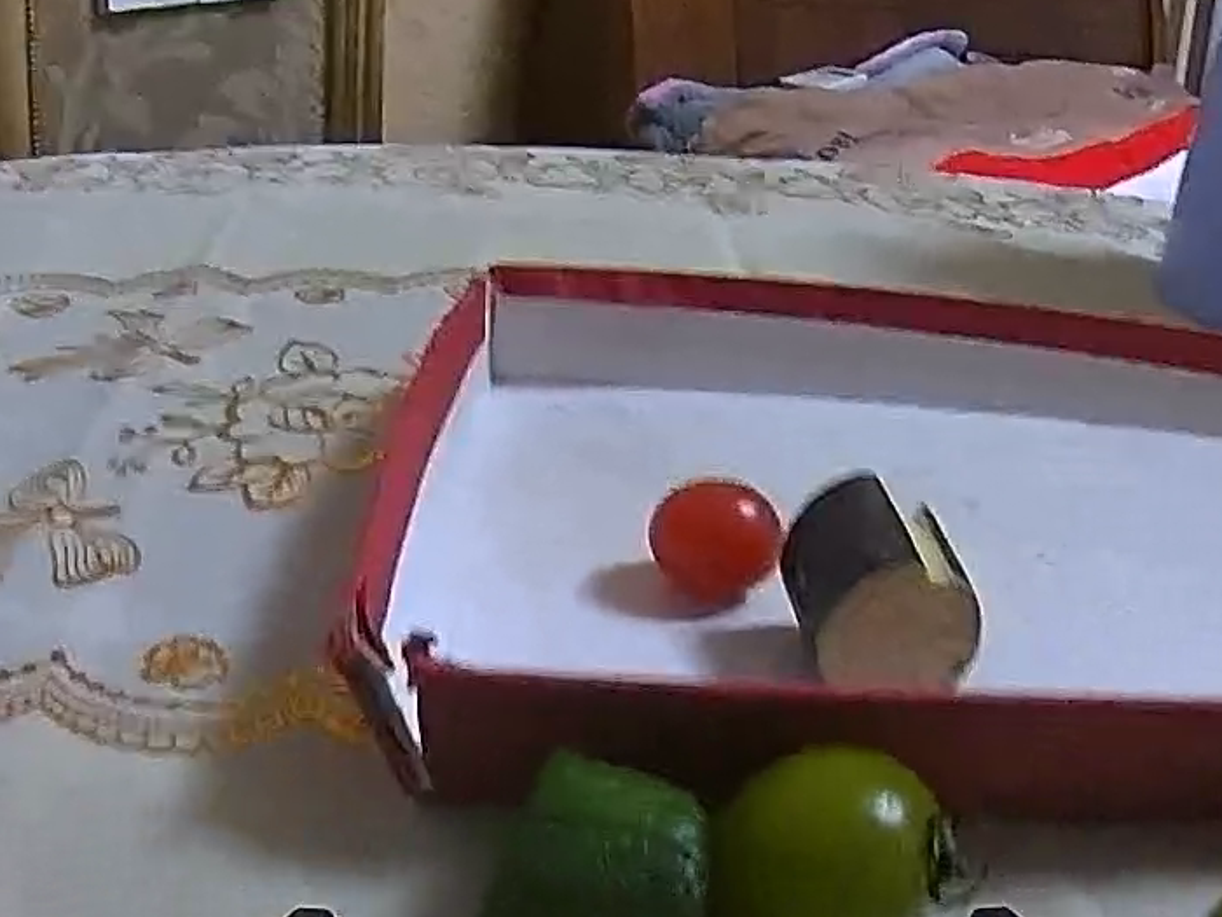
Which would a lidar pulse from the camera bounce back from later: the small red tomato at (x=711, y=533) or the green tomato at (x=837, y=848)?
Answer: the small red tomato
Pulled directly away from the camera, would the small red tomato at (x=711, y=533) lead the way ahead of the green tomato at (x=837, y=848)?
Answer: yes
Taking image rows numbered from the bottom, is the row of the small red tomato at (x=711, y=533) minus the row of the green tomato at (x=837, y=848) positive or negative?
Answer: positive
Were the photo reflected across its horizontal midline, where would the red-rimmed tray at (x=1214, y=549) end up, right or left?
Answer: right
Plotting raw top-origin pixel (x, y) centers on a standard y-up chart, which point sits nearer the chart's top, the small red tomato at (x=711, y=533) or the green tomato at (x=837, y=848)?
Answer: the green tomato
